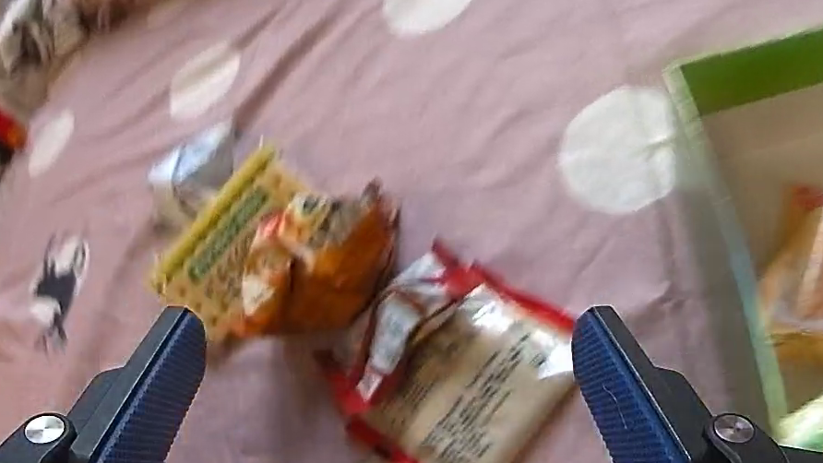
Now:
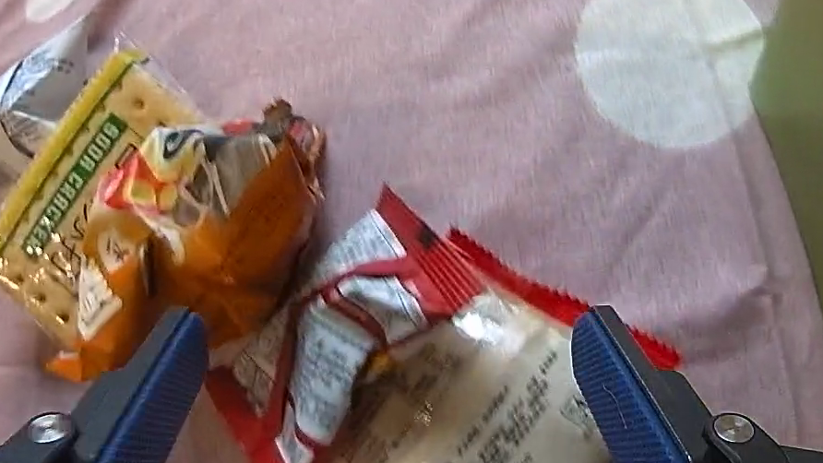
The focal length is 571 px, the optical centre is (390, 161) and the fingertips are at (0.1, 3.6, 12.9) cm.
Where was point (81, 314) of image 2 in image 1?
[245, 302]
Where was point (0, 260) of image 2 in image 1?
[168, 281]
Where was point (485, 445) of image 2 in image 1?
[483, 383]
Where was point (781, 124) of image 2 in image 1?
[690, 194]
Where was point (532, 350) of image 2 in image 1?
[515, 330]
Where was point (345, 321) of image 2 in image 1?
[405, 303]
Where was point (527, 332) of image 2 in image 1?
[513, 319]
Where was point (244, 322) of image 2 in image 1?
[344, 314]
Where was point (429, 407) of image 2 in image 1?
[452, 363]
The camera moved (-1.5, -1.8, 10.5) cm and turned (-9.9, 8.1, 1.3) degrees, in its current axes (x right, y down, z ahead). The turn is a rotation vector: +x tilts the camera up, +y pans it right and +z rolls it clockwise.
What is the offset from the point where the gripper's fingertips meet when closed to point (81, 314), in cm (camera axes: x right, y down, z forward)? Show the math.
In image 1: (245, 302)
Lens distortion: too large to triangulate
Depth ~ 12.8 cm
Right of the camera ~ -8.0 cm
Down from the camera ~ 4.0 cm
Offset = (right, down, depth) - fingertips = (-8.0, 4.0, 12.8) - (0.1, 3.6, 12.9) = (-8.1, 0.4, -0.1) cm
Between the fingers? no
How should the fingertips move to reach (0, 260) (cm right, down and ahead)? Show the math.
In image 1: (168, 281)
Lens distortion: too large to triangulate
Depth ~ 17.5 cm
Right of the camera ~ -14.6 cm
Down from the camera ~ 3.7 cm
Offset = (right, down, depth) - fingertips = (-14.6, 3.7, 17.5) - (0.1, 3.6, 12.9) = (-14.7, 0.1, 4.6) cm
Between the fingers? no
